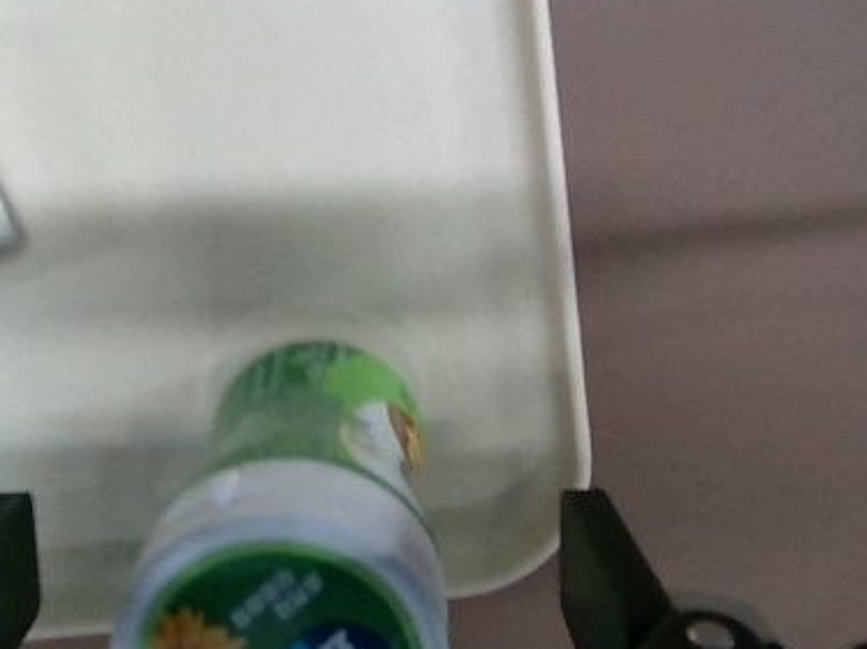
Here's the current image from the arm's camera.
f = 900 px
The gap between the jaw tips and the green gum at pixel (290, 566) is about 2 cm.
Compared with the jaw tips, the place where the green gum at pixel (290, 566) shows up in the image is lower.
